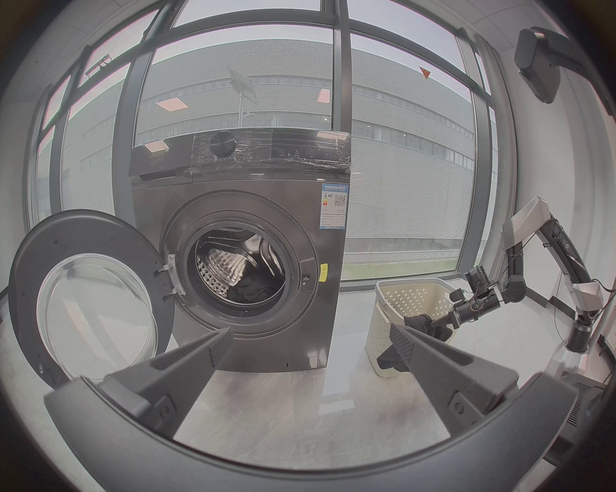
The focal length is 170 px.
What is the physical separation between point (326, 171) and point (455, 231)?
5.356ft

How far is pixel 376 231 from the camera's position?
3.685ft

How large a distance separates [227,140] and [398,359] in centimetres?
77.6

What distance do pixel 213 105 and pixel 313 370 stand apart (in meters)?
1.525

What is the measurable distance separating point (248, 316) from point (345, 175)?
0.489 metres

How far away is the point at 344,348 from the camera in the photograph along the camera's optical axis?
720 mm

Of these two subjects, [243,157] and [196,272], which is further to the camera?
[196,272]

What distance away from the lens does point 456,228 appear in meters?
1.250

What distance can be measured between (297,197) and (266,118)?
80.6 centimetres

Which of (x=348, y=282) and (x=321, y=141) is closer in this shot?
(x=321, y=141)

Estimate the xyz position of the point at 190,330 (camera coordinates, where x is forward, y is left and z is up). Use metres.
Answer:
(0.463, 0.404, -0.294)

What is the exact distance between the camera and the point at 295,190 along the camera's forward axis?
0.372 m

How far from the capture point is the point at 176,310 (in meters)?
0.431

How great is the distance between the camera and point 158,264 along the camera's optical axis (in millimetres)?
337

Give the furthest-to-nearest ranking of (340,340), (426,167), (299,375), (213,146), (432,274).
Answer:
(432,274)
(426,167)
(340,340)
(299,375)
(213,146)

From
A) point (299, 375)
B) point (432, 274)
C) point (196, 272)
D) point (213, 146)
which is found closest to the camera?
point (213, 146)

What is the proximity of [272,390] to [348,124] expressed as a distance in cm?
130.9

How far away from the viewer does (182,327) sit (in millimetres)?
456

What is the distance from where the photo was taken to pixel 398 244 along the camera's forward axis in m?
1.201

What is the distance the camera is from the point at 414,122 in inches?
34.67

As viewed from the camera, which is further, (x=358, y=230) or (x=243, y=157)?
(x=358, y=230)

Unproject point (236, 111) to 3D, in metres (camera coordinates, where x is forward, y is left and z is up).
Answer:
(0.783, 0.428, 0.809)

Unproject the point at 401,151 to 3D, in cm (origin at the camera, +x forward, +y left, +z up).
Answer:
(95.5, -64.8, 65.3)
